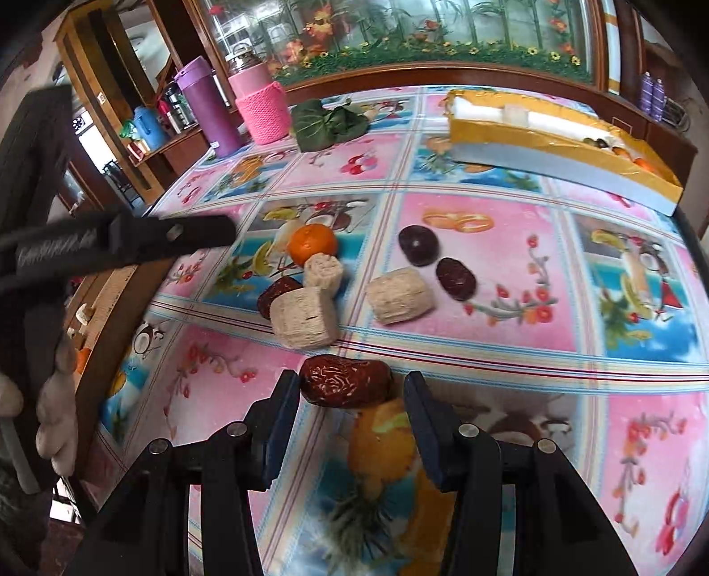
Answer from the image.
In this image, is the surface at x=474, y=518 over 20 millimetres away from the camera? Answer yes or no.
yes
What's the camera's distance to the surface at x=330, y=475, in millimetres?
109 millimetres
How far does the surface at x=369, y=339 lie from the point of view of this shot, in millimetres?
151 millimetres
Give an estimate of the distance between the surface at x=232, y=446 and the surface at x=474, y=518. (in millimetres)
63 millimetres
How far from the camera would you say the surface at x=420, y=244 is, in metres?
0.164 metres
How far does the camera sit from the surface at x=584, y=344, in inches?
4.5 inches
